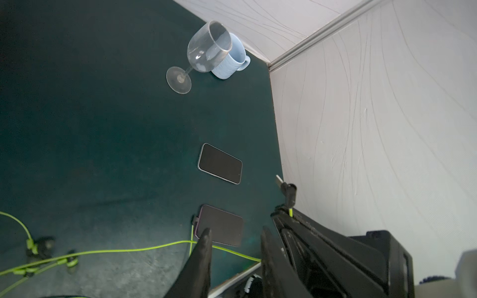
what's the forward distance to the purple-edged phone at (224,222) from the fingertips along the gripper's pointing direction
approximately 248mm
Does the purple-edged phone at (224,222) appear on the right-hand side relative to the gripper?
no
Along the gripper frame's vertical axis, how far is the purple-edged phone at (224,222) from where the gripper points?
down by 290mm
